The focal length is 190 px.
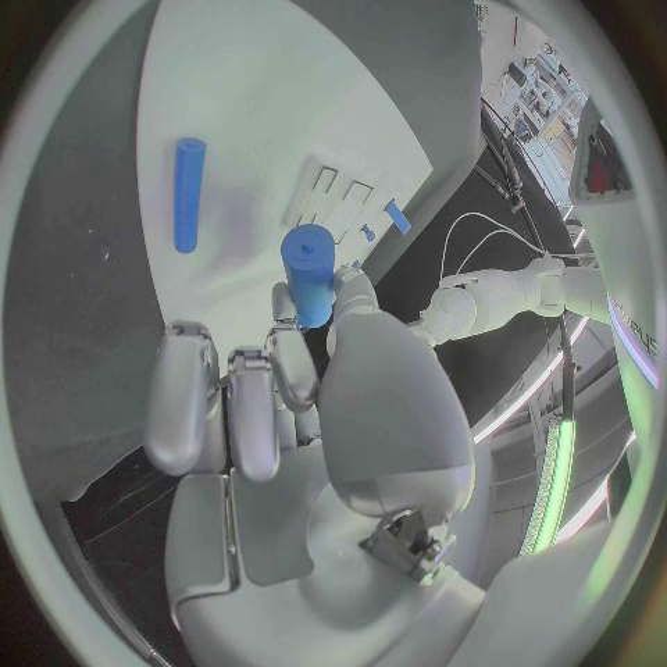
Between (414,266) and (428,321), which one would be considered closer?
(428,321)

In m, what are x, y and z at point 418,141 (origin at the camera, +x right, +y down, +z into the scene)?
(0.116, -0.195, 0.172)

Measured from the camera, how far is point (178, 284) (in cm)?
11.4

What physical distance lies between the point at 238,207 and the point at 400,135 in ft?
0.577

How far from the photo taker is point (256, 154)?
88 millimetres

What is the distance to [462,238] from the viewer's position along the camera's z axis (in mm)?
591

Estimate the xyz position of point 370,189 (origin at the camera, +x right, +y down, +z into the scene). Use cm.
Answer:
(4.3, -11.4, 16.2)

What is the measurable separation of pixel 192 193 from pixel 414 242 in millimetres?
810

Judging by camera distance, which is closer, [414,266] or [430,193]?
[430,193]

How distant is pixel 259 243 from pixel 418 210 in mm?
432

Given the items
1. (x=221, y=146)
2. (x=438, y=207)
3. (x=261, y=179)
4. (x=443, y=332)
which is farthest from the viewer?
(x=438, y=207)

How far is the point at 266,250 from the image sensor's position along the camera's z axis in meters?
0.164

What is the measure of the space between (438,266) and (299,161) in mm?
774

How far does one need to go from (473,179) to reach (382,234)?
0.536 metres

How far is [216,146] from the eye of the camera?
0.068 m

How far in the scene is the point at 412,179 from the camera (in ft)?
0.796

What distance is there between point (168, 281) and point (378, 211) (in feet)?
0.869

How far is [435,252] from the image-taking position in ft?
2.209

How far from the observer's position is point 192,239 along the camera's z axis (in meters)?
0.084

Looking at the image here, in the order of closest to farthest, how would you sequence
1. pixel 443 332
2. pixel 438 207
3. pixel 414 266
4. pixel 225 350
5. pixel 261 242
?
1. pixel 261 242
2. pixel 225 350
3. pixel 443 332
4. pixel 438 207
5. pixel 414 266

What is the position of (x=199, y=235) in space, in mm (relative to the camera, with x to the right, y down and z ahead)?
(-84, -52, 101)

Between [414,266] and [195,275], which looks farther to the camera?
[414,266]

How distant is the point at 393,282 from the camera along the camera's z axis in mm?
833
